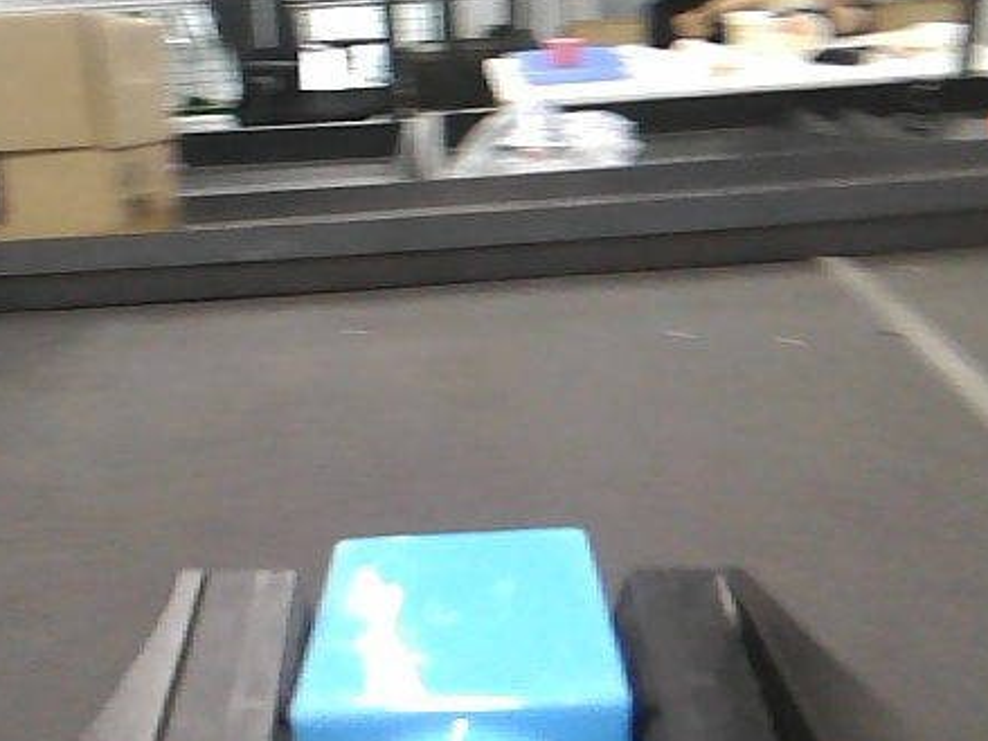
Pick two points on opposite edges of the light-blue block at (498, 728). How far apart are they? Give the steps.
Real size ≈ 2.7 cm
Opposite edges: (293, 728), (631, 728)
Size in the image = 631 - 293 = 338 px
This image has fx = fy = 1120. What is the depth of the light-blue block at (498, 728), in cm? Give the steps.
Distance from the camera = focal length × real size / size in the image = 1120 × 2.7 / 338 = 8.9 cm
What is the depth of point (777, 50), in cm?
227.2
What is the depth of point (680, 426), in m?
0.82
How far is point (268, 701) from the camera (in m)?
0.09
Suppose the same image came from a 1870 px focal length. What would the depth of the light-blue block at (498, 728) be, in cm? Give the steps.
Distance from the camera = focal length × real size / size in the image = 1870 × 2.7 / 338 = 14.9 cm
